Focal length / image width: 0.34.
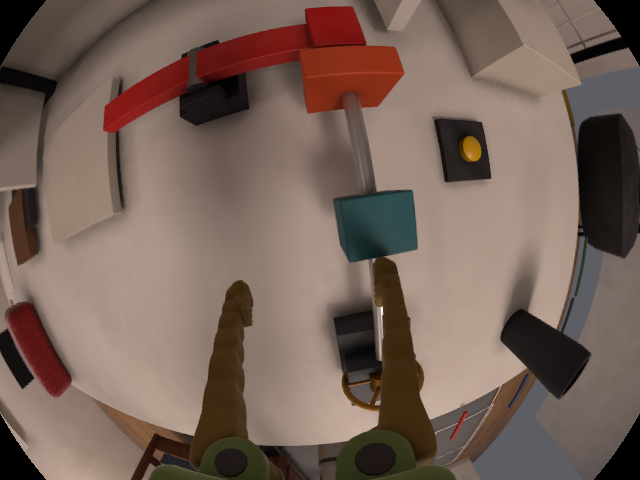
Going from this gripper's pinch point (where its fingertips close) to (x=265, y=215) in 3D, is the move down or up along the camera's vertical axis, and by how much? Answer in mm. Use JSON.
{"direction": "up", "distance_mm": 65}

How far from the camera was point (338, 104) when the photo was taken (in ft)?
0.625

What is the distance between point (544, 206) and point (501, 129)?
0.197m

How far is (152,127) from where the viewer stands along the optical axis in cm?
23.3

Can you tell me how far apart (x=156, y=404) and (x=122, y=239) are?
1.548 feet

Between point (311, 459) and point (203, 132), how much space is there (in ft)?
9.418

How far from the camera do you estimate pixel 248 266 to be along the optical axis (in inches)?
11.08

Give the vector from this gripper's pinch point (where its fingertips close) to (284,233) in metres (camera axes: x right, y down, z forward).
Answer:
(-0.038, -0.043, 0.104)

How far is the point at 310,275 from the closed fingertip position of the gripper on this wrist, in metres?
0.117

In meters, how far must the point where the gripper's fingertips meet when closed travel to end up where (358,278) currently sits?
0.135

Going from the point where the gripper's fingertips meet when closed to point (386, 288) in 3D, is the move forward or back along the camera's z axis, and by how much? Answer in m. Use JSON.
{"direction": "back", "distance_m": 0.046}

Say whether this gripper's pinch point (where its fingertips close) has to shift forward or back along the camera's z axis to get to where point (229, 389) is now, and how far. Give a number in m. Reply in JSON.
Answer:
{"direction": "back", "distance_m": 0.109}

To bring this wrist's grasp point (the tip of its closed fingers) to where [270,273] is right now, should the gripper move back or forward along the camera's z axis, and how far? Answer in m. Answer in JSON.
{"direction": "forward", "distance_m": 0.114}

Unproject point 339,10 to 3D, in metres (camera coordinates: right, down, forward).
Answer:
(0.019, -0.228, 0.131)

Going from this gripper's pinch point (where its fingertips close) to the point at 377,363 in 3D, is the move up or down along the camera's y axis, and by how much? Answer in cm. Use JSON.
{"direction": "down", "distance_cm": 11.7}

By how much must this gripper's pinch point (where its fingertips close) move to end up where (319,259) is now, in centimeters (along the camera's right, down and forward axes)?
(0.6, -0.9, 11.2)

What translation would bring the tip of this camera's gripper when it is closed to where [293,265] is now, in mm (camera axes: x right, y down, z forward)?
(-28, -1, 113)

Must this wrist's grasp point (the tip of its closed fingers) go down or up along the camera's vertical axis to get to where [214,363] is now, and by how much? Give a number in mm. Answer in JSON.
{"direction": "down", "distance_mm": 18}

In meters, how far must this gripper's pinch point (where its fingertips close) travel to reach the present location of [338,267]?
0.120

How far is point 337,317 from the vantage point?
29.7cm
